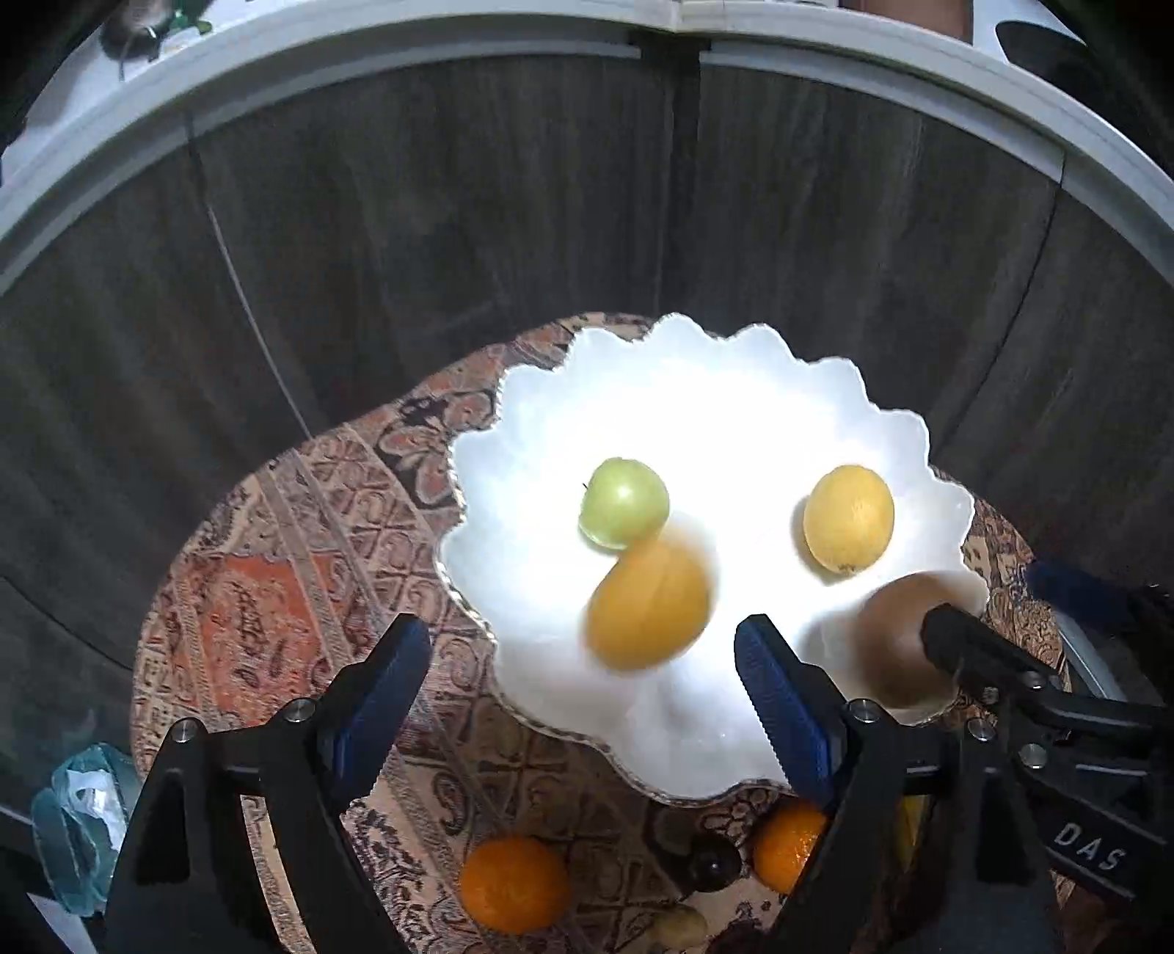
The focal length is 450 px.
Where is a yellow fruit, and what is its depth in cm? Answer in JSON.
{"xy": [850, 505], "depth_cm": 20.3}
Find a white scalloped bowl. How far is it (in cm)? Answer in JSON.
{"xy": [739, 425], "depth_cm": 28.4}
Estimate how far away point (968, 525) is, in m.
0.180
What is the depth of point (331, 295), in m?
0.293
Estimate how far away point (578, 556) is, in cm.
24.3
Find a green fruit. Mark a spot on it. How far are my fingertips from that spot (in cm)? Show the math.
Where the fingertips would meet: at (581, 615), depth ≈ 13.1 cm
Green fruit: at (625, 501), depth ≈ 21.7 cm
Ahead = object depth − fingertip depth = 21.7 − 13.1 = 8.6 cm
Right of the fingertips ≈ 2.1 cm
Down from the fingertips ≈ -3.3 cm
Distance = √(ahead² + right² + down²) = √(8.6² + 2.1² + (-3.3)²) = 9.4 cm
